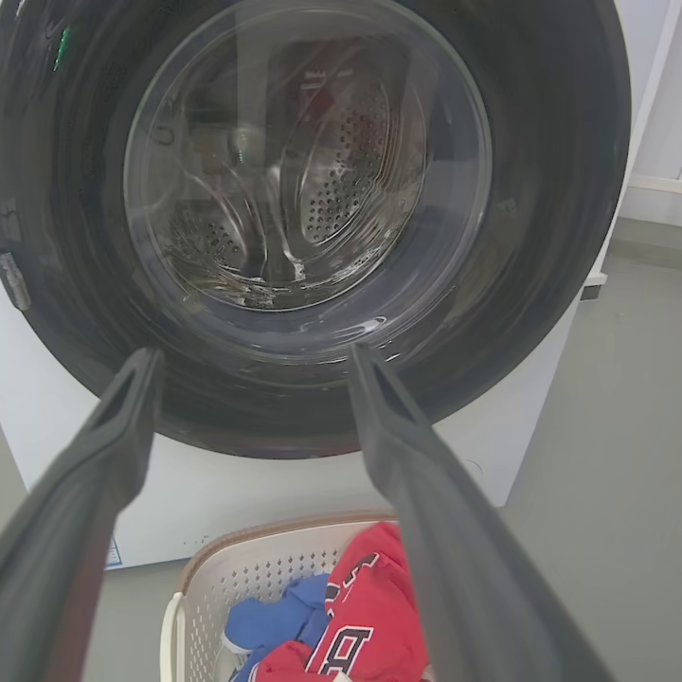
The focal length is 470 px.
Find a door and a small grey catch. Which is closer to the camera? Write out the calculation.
Door: at (303, 170), depth ≈ 41.9 cm
Small grey catch: at (11, 278), depth ≈ 34.3 cm
Compare the depths: 34.3 < 41.9
Closer: small grey catch
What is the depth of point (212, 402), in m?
0.434
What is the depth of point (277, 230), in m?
0.446
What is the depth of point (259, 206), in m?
0.429
